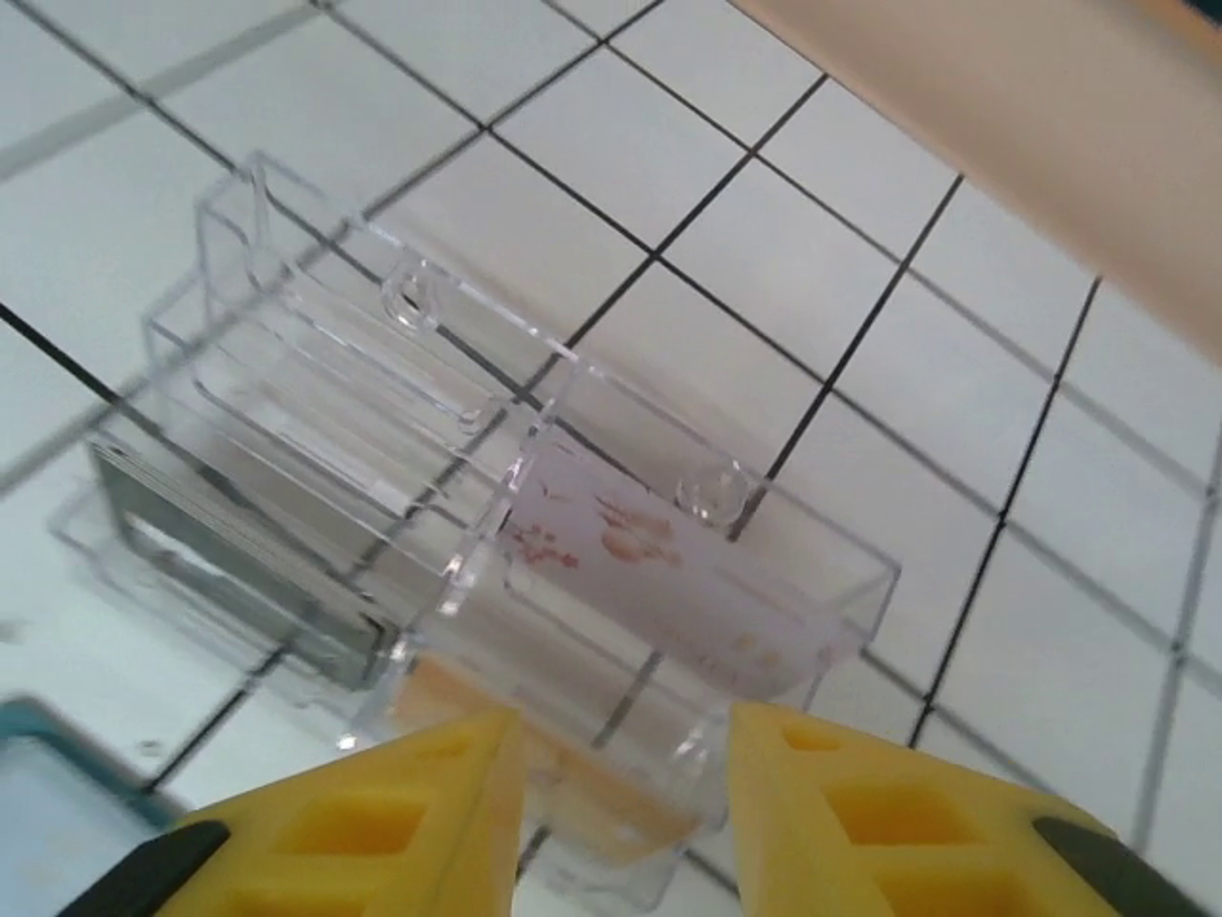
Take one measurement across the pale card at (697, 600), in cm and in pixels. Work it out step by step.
Actual size ≈ 9.2 cm
Edge pixels: (518, 486), (814, 675)
Size in pixels = sqrt((814 - 518)^2 + (675 - 486)^2) = 351 px
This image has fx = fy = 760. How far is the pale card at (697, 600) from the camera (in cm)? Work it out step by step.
Distance from the camera = focal length * actual size / size in pixels = 760 * 9.2 / 351 = 19.9 cm
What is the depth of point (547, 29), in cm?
39.1
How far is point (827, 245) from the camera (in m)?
0.382
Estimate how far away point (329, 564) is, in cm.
25.1
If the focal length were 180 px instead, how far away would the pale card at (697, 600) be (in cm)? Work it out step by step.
Distance from the camera = focal length * actual size / size in pixels = 180 * 9.2 / 351 = 4.7 cm
